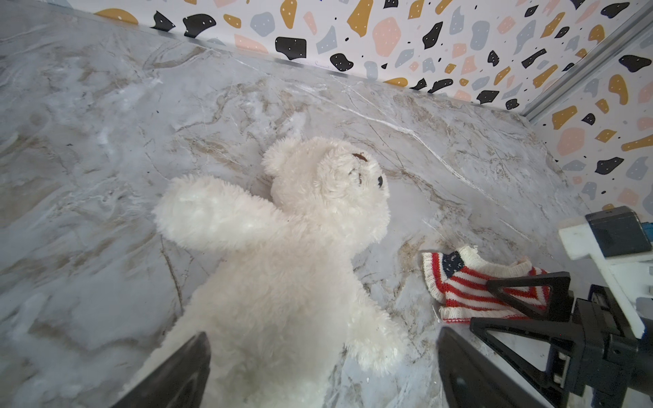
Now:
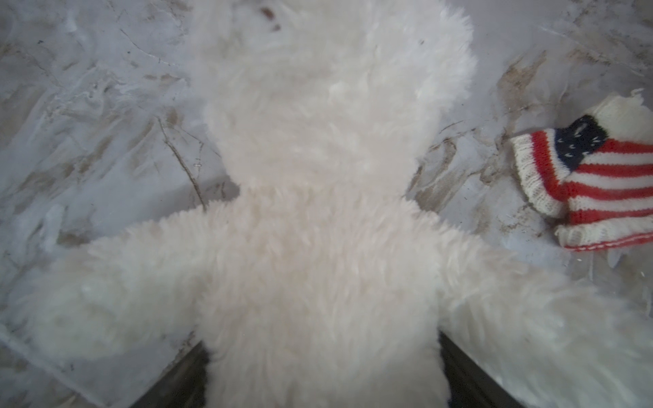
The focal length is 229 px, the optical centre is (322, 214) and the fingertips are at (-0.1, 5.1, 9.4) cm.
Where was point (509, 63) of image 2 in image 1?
[405, 239]
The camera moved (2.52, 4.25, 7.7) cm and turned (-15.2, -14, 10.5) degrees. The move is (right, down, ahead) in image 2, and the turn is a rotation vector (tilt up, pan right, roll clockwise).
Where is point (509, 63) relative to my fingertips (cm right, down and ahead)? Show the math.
In image 1: (405, 239)
Lens distortion: small, but non-square pixels can throw off triangulation
Depth ≈ 18.5 cm
Right of the camera ≈ 15.2 cm
Down from the camera ≈ -11.5 cm
From the fingertips = (right, down, depth) − fingertips = (15.2, -11.5, 18.5) − (-0.1, 5.1, 9.4) = (15.3, -16.6, 9.1) cm
Between the fingers? no
